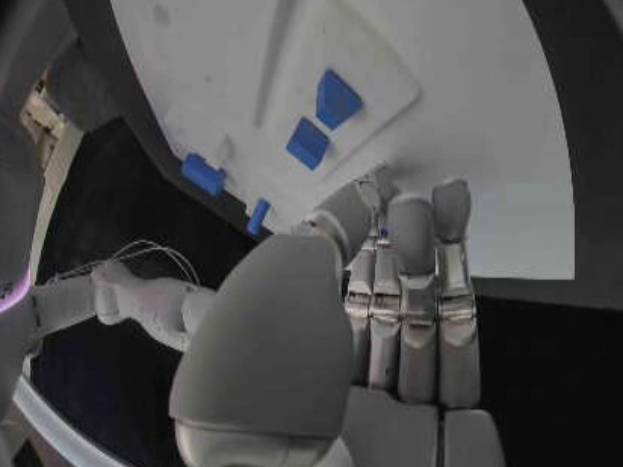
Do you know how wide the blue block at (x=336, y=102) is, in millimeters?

About 18mm, judging by the image.

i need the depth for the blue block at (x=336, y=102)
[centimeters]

8.0cm from the camera.

